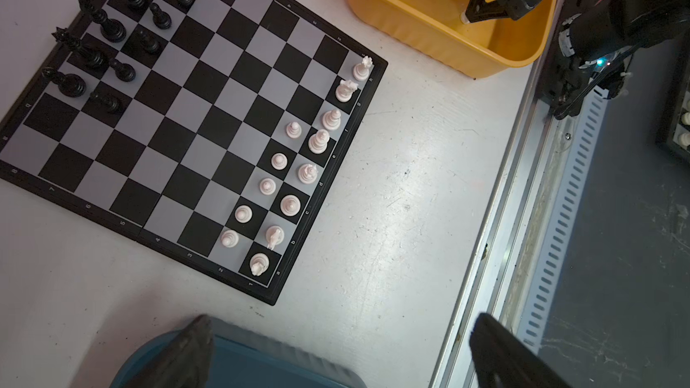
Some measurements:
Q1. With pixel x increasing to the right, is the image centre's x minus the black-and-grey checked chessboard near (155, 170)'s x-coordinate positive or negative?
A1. positive

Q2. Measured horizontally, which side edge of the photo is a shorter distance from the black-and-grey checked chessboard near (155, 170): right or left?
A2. left

